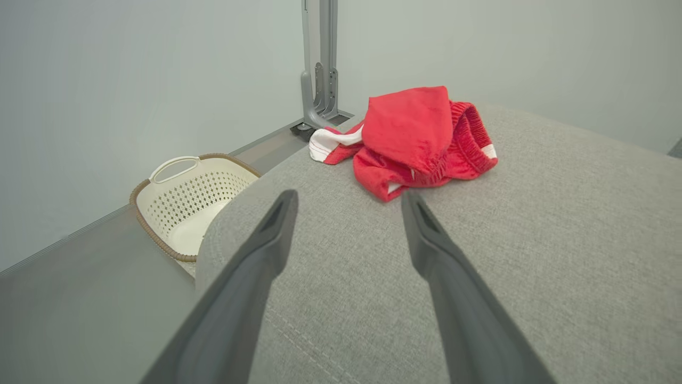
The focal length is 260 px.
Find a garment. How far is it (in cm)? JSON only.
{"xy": [417, 144], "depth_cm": 23.4}
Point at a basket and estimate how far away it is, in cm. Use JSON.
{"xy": [178, 201], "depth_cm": 65.0}
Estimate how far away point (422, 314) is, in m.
0.180
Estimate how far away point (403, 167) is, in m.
0.246
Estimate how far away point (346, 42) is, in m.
0.905
